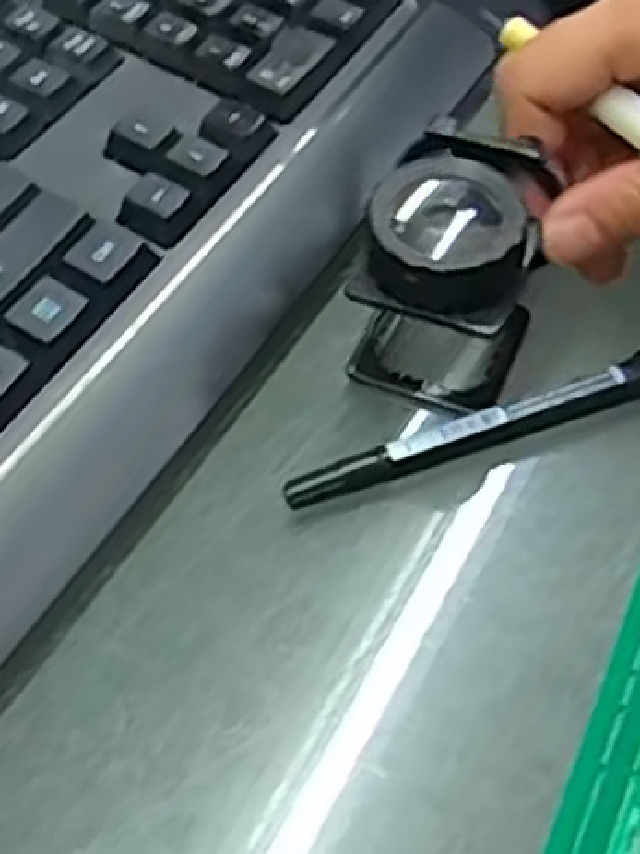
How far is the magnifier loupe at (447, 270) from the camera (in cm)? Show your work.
Edges: (482, 140), (414, 402)
Real size ≈ 7.1 cm
Size in pixels = √((482 - 414)² + (402 - 140)²) = 271 px
Focal length ≈ 1180 px
Depth = focal length × real size / size in pixels = 1180 × 7.1 / 271 = 30.9 cm
